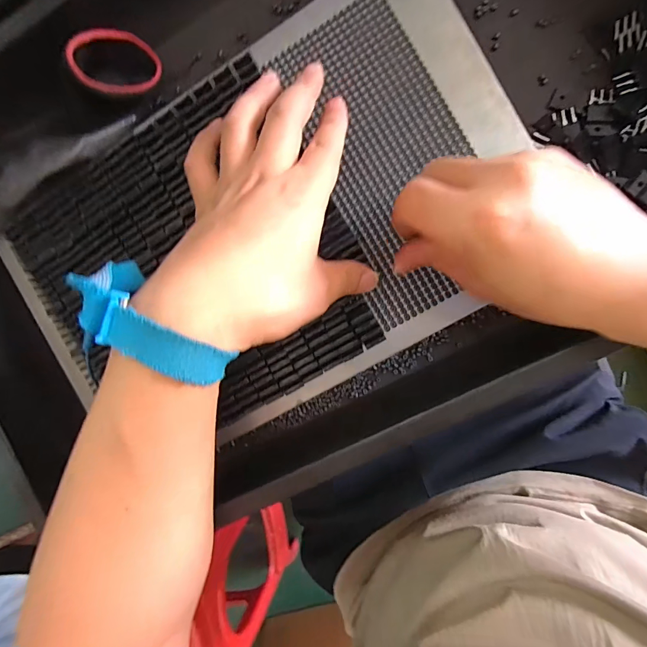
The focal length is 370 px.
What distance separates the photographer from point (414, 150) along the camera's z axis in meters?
0.255

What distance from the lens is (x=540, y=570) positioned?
274 millimetres

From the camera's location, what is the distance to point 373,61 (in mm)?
252

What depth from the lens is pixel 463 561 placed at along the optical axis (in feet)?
0.964

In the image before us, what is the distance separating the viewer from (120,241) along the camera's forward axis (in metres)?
0.263

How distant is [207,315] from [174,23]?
26.6 cm

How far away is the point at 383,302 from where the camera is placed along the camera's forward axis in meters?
0.271

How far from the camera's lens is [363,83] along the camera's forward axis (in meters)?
0.254

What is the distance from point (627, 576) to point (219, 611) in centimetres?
69.0

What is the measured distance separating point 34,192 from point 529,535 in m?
0.458

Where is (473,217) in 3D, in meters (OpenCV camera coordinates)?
(0.065, -0.047, 0.160)

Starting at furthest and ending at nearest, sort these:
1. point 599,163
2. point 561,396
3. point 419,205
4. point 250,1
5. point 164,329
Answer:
point 561,396 > point 250,1 > point 599,163 > point 419,205 > point 164,329

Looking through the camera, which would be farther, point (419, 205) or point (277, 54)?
point (277, 54)

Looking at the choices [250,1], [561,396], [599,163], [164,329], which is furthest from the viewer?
[561,396]

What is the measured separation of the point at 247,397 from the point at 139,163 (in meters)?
0.184

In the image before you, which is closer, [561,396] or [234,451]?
[234,451]

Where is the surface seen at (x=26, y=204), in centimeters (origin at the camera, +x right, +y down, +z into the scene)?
(-21.6, -8.7, 26.0)

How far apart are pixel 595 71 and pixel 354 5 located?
174 mm

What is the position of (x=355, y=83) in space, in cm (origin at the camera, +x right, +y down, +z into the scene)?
(2.3, -17.2, 25.5)

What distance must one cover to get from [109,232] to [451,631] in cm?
36.8

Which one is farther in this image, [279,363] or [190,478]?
[279,363]

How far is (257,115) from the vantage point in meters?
0.204

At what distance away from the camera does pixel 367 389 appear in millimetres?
299
